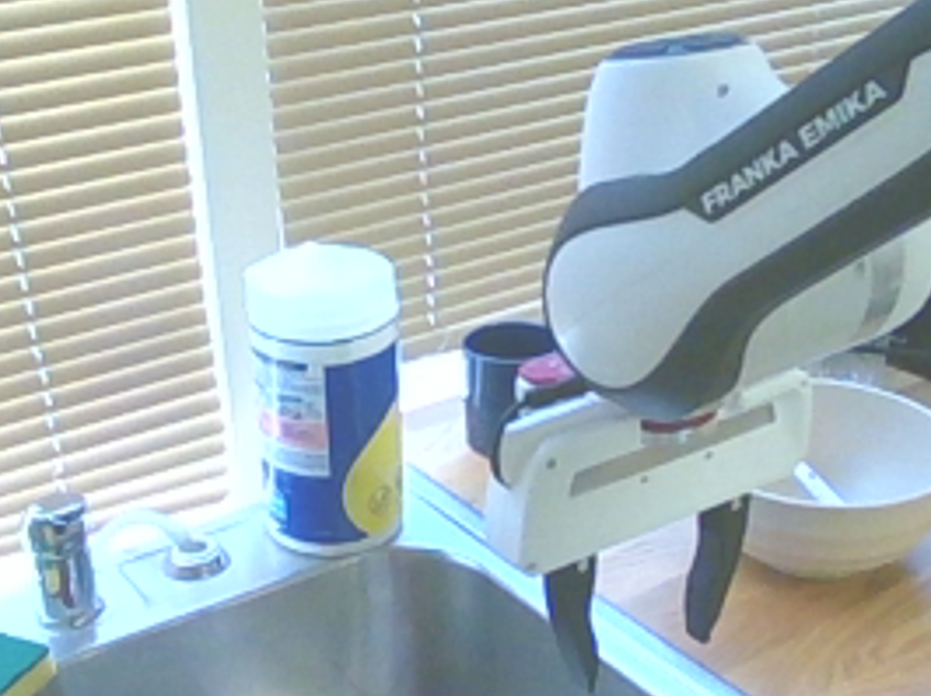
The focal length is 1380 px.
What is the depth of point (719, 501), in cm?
75.0
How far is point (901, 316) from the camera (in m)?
0.594
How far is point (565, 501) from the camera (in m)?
0.688
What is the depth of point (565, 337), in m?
0.561
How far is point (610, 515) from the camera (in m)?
0.708
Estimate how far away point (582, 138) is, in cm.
65.8
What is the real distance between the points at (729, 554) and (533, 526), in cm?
15.8
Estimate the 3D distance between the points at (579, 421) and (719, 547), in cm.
14.6
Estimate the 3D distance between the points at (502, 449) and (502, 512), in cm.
3.6
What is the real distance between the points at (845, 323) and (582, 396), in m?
0.154
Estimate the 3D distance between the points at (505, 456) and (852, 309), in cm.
18.5
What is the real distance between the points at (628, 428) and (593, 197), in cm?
17.4
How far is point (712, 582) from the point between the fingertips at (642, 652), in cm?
5.6
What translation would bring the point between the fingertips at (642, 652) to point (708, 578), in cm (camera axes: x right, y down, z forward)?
3.7, -4.3, -0.4
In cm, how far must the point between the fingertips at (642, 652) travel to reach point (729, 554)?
7.5
